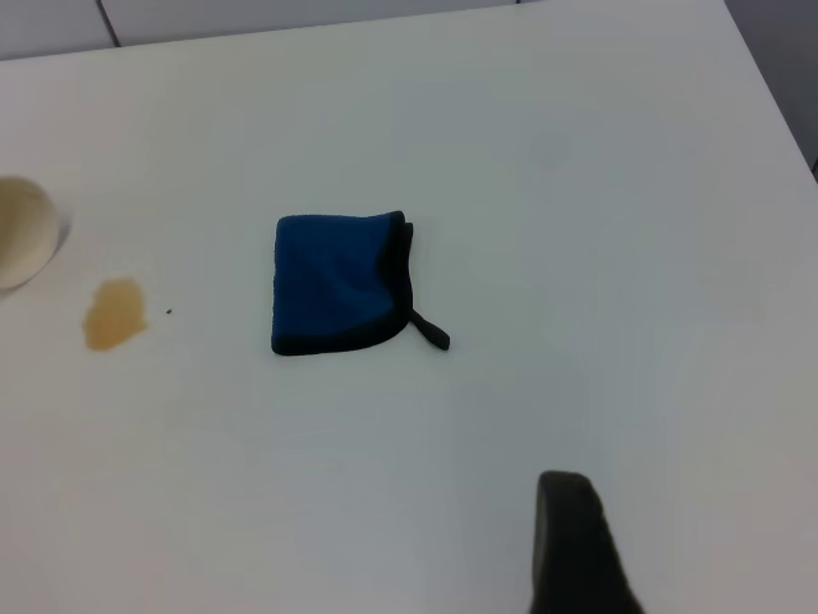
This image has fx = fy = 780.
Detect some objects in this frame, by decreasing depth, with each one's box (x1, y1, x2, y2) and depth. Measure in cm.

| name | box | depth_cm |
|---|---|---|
| beige bowl | [0, 177, 59, 289] | 64.1 |
| blue cloth | [272, 214, 394, 347] | 60.2 |

